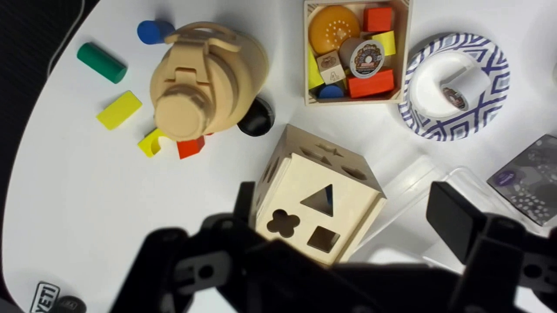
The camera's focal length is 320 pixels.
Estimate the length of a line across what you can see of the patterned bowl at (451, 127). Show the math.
Actual size ≈ 15.0 cm
Opposite edges: (443, 140), (469, 33)
Apparent size = √((469 − 443)² + (140 − 33)²) = 110 px
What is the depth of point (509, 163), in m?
0.53
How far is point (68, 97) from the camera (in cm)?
51.4
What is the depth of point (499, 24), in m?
0.45
